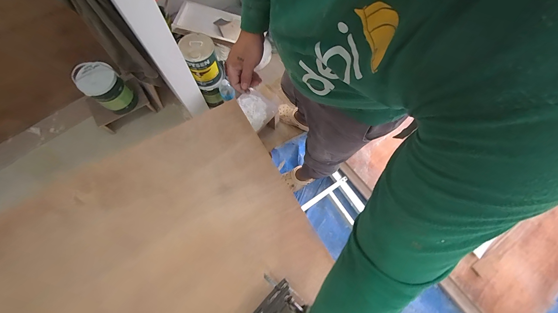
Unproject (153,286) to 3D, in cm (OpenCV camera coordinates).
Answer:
(-29.5, 30.8, 56.6)

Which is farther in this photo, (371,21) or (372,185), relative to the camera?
(372,185)

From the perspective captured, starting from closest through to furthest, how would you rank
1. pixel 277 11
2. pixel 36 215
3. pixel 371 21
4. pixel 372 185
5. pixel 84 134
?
1. pixel 371 21
2. pixel 277 11
3. pixel 36 215
4. pixel 372 185
5. pixel 84 134

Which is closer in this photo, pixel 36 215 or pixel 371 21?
pixel 371 21

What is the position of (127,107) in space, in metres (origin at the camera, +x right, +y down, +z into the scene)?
(-0.865, -0.279, 1.373)

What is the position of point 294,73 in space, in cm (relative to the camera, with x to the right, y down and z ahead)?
(2.6, -14.3, 41.3)

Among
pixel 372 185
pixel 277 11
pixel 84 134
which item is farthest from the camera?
pixel 84 134

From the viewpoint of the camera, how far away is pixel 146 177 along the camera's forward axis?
633mm

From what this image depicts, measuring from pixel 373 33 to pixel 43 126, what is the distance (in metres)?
2.008

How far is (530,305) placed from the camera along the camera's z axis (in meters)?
1.164

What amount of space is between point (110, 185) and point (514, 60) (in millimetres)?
768

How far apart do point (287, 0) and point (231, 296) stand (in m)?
0.604

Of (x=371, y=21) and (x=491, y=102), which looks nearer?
(x=491, y=102)

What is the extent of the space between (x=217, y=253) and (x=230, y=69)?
1.430ft

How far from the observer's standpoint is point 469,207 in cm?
16.8

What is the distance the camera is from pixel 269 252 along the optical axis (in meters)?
0.595

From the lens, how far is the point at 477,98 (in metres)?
0.129

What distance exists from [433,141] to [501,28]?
0.226ft

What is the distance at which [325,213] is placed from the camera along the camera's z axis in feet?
4.299

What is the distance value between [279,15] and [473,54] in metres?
0.305

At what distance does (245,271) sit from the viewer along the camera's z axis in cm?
57.7

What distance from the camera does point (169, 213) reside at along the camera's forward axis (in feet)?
2.025

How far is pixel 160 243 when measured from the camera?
0.597m
